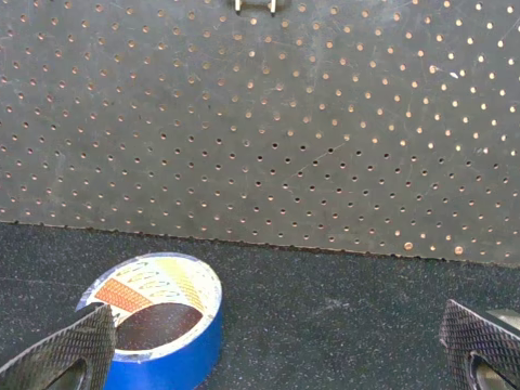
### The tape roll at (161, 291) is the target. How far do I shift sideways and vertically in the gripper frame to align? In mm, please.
Move 95 mm left and 124 mm down.

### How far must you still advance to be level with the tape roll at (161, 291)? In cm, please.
That'd be 13.7 cm.

